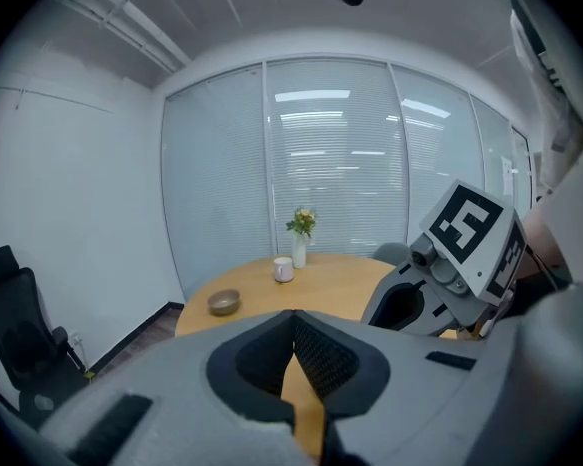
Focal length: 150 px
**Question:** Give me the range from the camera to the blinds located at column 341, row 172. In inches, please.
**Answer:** 40.0 inches.

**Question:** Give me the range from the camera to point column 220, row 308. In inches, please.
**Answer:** 16.2 inches.

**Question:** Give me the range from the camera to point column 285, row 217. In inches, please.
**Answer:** 44.1 inches.

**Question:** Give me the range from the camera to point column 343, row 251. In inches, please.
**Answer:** 44.1 inches.

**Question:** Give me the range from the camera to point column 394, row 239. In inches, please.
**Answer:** 41.7 inches.

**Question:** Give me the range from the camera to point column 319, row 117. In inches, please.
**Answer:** 37.5 inches.

